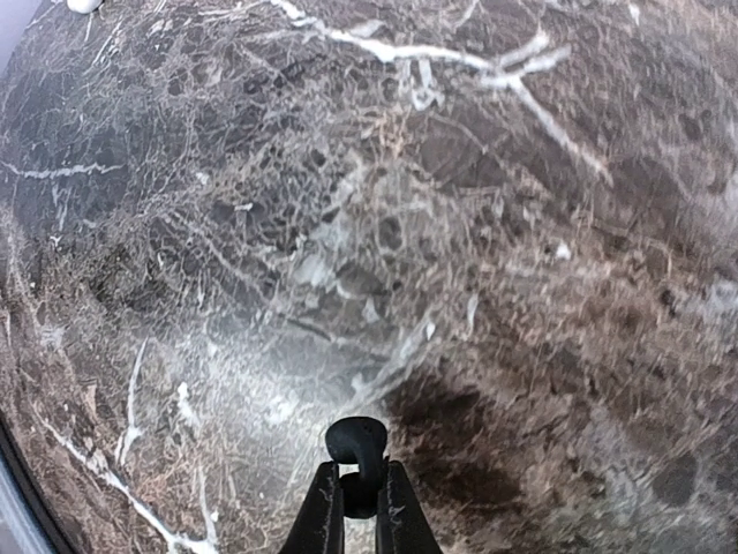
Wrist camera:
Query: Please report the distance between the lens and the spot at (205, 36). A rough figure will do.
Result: 170 millimeters.
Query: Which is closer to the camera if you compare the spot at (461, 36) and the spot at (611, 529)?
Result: The spot at (611, 529).
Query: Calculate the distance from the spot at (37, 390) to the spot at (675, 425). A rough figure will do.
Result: 336 millimeters.
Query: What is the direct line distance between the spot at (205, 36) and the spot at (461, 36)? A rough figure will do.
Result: 134 millimeters.
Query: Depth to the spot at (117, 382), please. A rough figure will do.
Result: 165 millimeters.
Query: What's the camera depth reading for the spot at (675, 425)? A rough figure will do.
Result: 82 millimeters.
